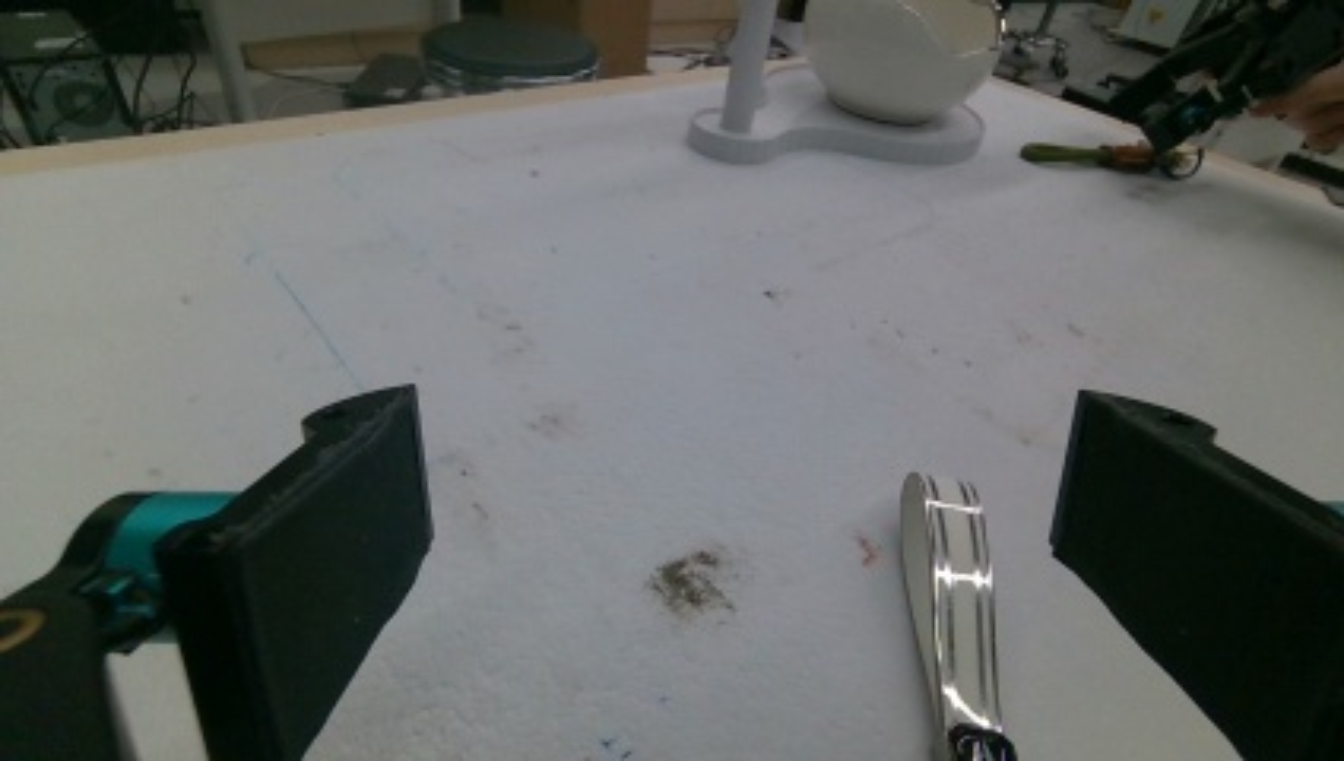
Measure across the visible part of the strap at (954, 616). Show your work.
Physical span: about 2.0 cm
Endpoints: (915, 622), (994, 612)
Span in the image = sqrt((994 - 915)^2 + (622 - 612)^2) = 80 px
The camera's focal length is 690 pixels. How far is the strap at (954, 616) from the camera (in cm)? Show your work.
Distance = focal length * physical span / span in the image = 690 * 2.0 / 80 = 17.2 cm
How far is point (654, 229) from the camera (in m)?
0.345
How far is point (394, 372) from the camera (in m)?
0.240
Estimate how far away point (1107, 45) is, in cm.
397.8
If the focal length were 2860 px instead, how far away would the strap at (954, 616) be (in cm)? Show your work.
Distance = focal length * physical span / span in the image = 2860 * 2.0 / 80 = 71.5 cm
